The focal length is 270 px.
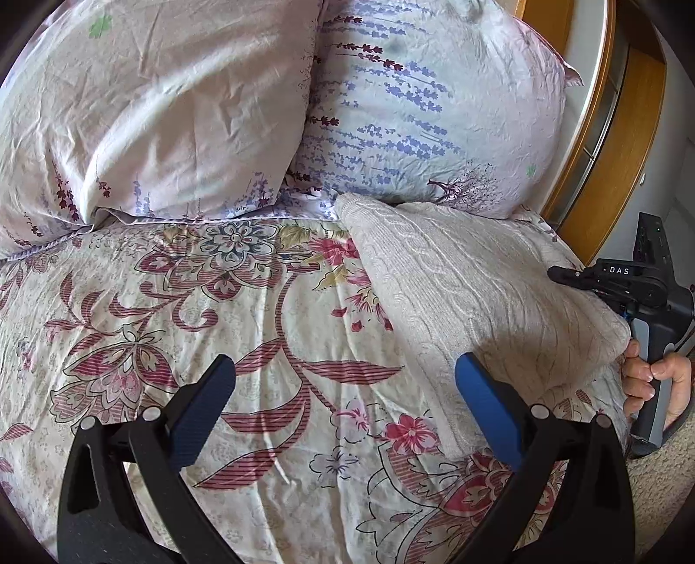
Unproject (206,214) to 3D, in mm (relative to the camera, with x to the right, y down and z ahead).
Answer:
(-129, -63, 215)

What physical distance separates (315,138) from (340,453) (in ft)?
0.88

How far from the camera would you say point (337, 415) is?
13.2cm

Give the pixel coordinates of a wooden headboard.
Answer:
[608,143]

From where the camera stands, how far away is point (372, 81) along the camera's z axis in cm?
20.2

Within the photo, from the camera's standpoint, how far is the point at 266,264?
0.20 metres

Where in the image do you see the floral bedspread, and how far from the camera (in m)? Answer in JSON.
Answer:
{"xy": [216, 347], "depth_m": 0.145}

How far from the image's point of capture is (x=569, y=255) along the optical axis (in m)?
0.42

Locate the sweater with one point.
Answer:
(469, 295)

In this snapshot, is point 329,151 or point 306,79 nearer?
point 306,79

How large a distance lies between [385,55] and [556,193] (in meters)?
0.68

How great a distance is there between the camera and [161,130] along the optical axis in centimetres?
13.7

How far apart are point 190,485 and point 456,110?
0.36 metres

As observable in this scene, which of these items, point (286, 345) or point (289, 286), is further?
point (289, 286)

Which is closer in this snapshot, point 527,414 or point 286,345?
point 527,414

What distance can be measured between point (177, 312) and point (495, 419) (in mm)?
187

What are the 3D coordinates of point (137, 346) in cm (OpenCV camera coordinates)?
(-13.1, 4.0, 12.6)

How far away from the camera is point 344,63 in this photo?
19.6cm

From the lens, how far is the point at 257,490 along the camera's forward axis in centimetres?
8.9

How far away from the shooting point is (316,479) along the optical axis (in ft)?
0.33
